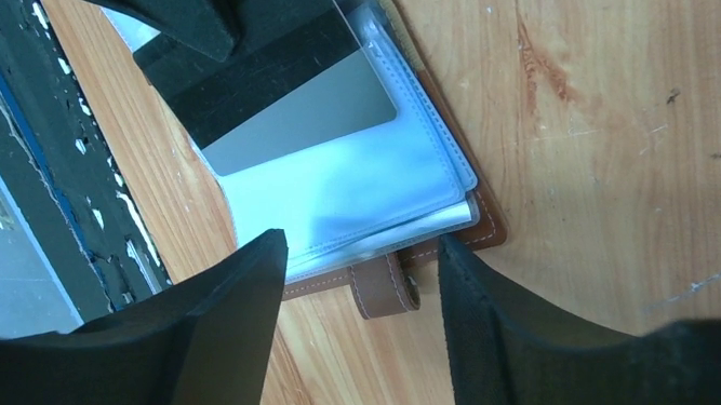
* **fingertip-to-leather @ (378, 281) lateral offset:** right by 7 millimetres
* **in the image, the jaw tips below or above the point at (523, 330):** above
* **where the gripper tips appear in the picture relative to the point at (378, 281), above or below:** above
